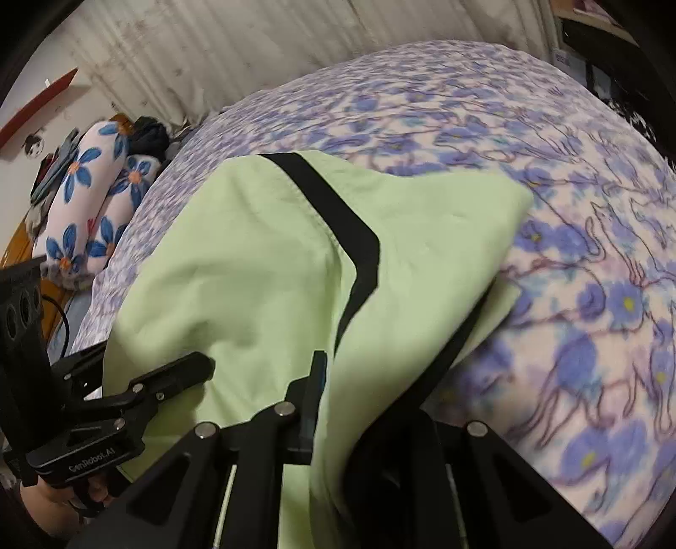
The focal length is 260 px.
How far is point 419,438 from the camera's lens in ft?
0.207

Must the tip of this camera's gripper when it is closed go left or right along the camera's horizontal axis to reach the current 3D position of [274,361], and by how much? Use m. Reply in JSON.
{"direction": "left", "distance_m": 0.038}

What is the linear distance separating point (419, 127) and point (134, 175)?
1.054 meters

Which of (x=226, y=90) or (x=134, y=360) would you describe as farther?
(x=226, y=90)

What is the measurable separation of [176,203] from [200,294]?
574 mm

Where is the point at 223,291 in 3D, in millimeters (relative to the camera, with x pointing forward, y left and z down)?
(148, 70, 1)

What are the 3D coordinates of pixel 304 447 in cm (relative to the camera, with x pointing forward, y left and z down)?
(6.7, 1.0, 4.7)

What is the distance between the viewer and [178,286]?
141 millimetres

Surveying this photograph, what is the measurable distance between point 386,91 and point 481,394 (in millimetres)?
561

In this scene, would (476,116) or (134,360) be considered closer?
(134,360)

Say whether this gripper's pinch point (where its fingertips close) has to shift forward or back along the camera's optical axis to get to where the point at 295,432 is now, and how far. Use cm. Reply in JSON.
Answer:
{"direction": "back", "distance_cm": 5.6}

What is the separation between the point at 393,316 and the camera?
0.338 ft

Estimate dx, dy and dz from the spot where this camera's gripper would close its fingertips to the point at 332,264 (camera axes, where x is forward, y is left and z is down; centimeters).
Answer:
(3.4, 0.5, -5.3)

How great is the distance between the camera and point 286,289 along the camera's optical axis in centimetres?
15.6

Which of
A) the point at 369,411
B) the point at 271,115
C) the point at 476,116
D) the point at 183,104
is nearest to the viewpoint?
the point at 369,411

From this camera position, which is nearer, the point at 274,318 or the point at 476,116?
the point at 274,318

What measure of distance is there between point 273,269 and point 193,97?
59.90 inches

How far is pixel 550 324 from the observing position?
0.138 meters

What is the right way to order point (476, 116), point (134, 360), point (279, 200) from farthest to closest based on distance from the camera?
point (476, 116) > point (279, 200) > point (134, 360)

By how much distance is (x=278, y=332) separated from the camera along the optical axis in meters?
0.149

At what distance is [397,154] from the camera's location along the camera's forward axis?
0.977 feet

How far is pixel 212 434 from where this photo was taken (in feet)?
0.202

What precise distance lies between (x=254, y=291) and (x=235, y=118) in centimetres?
96.8

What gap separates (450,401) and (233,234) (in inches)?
7.09

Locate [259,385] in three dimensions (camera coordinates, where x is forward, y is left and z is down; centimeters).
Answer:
(13.5, 4.5, 5.4)

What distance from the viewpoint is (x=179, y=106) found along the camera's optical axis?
37.72 inches

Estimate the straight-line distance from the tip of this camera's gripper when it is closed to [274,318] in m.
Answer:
0.049
